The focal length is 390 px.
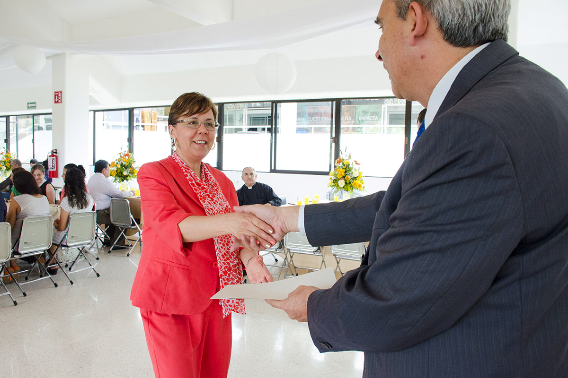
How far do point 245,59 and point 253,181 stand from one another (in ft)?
11.2

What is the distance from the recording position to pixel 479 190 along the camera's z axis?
617 millimetres

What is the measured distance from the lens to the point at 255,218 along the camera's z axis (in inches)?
60.2

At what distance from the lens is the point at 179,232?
151 cm

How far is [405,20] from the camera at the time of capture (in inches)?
33.2

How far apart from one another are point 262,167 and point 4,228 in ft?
19.0

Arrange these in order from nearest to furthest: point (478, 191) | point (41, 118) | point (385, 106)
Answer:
point (478, 191) < point (385, 106) < point (41, 118)

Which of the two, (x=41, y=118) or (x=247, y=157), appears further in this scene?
(x=41, y=118)

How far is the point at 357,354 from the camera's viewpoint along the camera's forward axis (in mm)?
3260

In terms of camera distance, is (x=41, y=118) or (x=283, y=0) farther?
(x=41, y=118)

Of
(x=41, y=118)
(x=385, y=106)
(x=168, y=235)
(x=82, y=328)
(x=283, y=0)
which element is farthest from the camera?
(x=41, y=118)

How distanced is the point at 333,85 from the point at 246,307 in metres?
4.98

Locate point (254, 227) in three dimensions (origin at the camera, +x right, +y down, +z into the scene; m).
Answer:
(-0.11, 0.15, 1.51)

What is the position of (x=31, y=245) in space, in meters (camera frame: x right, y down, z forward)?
(-2.83, 0.63, 4.39)

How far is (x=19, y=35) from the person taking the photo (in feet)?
18.3

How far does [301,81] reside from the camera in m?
7.93

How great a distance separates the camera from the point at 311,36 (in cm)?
412

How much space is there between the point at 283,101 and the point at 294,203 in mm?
2640

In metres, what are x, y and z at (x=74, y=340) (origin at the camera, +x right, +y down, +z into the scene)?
(-1.78, 1.29, 3.33)

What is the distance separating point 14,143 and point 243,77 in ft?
30.5

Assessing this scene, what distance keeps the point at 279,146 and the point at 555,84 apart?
27.1 ft

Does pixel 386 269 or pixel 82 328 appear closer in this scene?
pixel 386 269

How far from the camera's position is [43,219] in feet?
14.5
